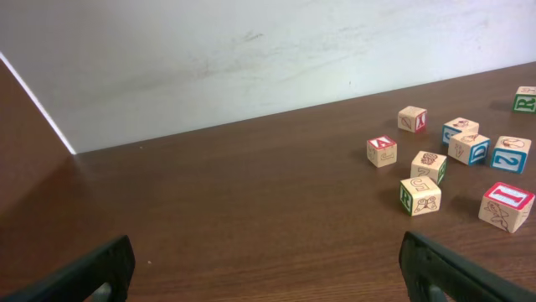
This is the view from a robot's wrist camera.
Am I, at my fingertips, closer than 0.5 meters to the cube at pixel 420,189?
Yep.
Please estimate the fingertips' distance from the block at pixel 507,200.
About 0.278 meters.
